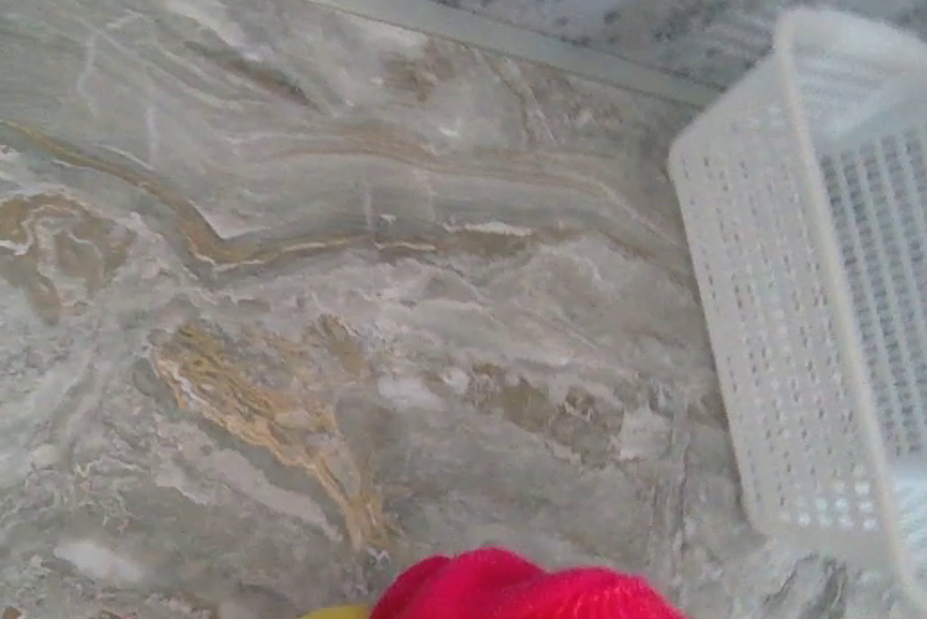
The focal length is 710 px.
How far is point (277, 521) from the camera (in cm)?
29.7
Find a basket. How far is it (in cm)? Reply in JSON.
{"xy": [804, 173], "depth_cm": 37.8}
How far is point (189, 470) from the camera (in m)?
0.280
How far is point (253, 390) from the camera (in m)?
0.300
